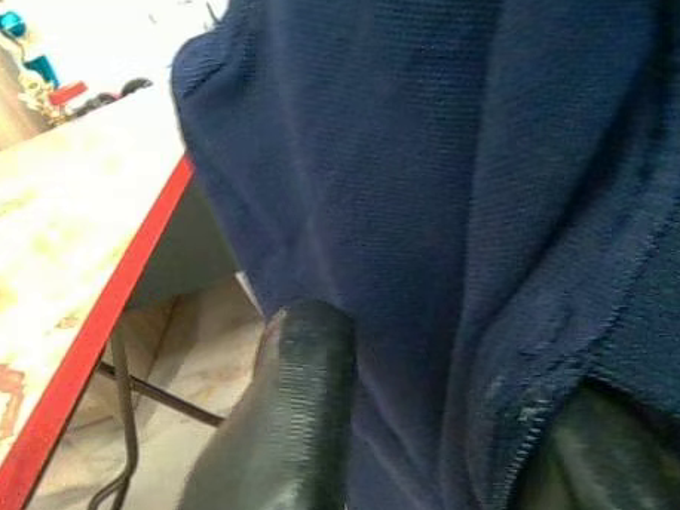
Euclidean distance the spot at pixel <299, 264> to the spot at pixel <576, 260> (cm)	6.5
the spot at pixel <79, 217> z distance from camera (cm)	57.0
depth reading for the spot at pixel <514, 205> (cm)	7.2
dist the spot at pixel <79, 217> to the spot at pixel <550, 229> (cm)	56.6
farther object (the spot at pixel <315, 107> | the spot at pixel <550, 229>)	spot at pixel <315, 107>
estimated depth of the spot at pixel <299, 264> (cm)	12.1
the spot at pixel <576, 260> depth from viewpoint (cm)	6.7
